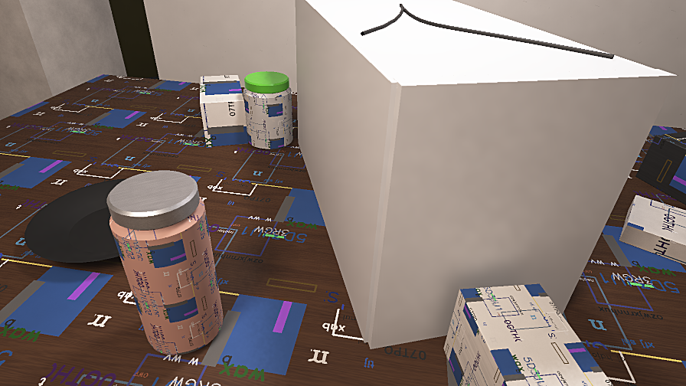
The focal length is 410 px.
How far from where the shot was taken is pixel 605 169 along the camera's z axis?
312 mm

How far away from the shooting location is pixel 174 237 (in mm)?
286

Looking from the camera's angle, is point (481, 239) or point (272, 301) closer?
point (481, 239)

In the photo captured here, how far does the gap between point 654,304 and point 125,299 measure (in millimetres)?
532

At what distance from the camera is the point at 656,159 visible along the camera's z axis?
0.617 metres

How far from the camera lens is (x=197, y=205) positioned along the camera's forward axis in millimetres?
302

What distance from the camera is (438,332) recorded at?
0.374m

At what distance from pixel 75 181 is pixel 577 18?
1.083 meters

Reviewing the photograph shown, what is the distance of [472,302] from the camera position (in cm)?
31.5

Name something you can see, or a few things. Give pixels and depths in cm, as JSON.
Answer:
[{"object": "jar", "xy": [268, 110], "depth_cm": 63.4}, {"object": "box", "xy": [223, 110], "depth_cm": 65.3}]

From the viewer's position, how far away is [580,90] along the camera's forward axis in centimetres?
26.7

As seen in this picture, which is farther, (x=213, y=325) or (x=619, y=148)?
(x=213, y=325)

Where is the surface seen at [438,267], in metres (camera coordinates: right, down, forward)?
(0.076, 0.059, 0.327)

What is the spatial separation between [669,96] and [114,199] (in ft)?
4.106

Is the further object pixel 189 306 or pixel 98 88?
pixel 98 88

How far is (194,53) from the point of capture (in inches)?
45.83

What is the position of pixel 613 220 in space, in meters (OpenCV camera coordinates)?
(0.360, 0.036, 0.548)

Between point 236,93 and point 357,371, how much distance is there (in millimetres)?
497
